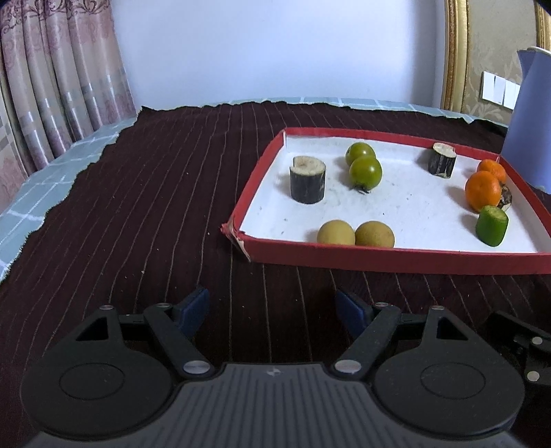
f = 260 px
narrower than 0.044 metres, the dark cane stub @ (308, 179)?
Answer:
Yes.
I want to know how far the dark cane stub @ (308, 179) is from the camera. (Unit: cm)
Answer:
It's roughly 22 centimetres from the lens.
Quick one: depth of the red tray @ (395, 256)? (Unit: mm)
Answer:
The red tray @ (395, 256) sits about 154 millimetres away.
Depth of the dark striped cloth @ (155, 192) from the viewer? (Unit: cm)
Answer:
About 29 centimetres from the camera.
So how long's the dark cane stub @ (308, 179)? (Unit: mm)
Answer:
It's about 46 millimetres long.
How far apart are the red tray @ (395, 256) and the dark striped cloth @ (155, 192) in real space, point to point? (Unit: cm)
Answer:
My estimate is 27 centimetres.
